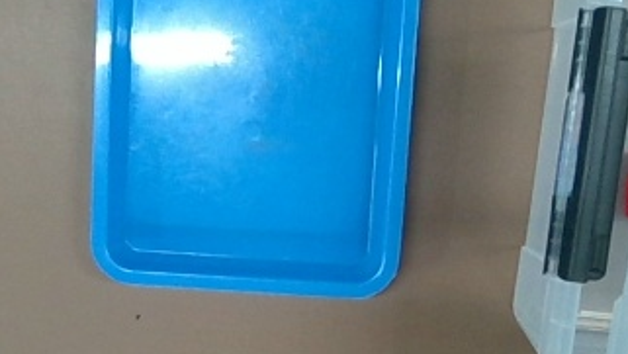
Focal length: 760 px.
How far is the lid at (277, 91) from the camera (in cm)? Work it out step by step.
Physical size ≈ 26.2 cm
Edges: (97, 82), (411, 99)
Size in pixels = √((411 - 97)² + (99 - 82)²) = 314 px
Distance = focal length · physical size / size in pixels = 760 · 26.2 / 314 = 63.4 cm
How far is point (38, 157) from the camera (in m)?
0.67
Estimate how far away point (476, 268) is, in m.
0.68
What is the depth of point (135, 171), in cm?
66.7
